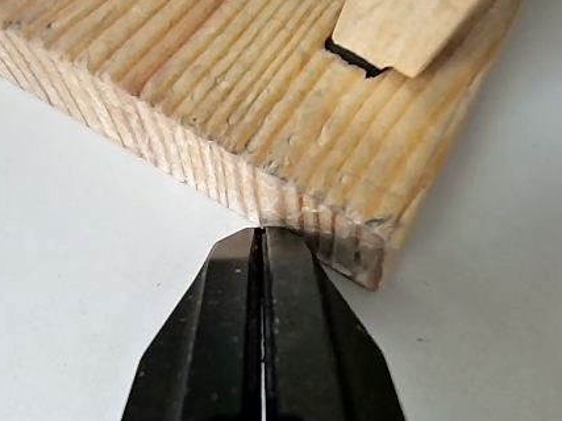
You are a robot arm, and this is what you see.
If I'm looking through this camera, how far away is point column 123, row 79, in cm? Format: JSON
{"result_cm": 9}

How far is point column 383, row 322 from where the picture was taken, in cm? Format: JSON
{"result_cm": 9}

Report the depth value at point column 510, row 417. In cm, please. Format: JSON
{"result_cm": 9}

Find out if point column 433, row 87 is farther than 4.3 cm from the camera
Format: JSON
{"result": true}

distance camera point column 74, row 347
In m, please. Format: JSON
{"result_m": 0.09}

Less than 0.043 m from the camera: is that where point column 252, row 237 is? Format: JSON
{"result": false}

